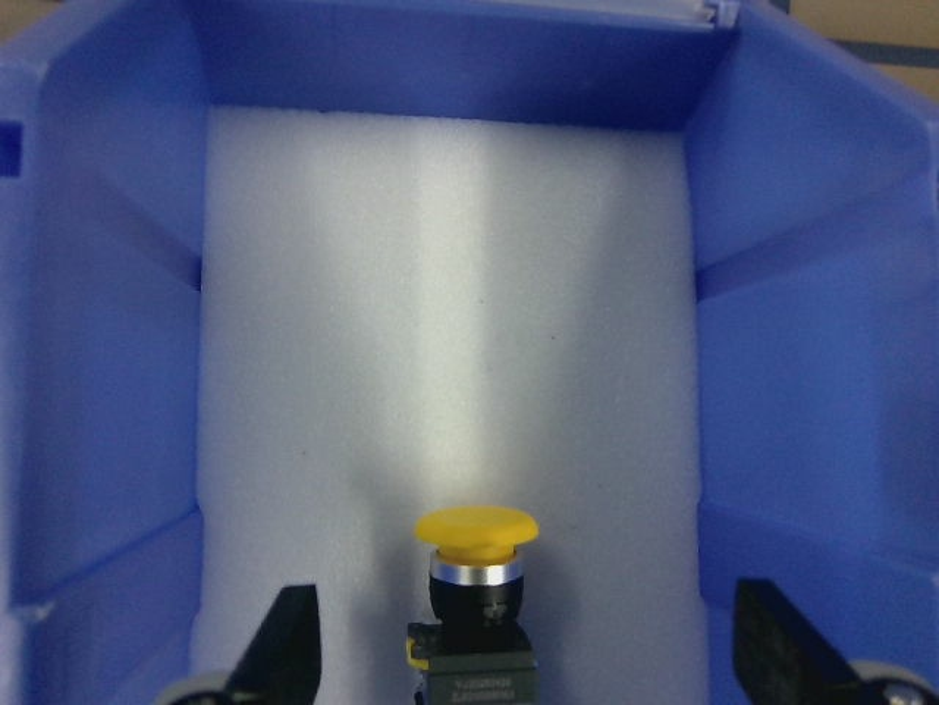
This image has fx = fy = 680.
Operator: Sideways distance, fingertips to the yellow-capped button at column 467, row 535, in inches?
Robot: Left: 0.5 inches.
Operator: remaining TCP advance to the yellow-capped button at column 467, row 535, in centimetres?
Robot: About 4.8 centimetres.
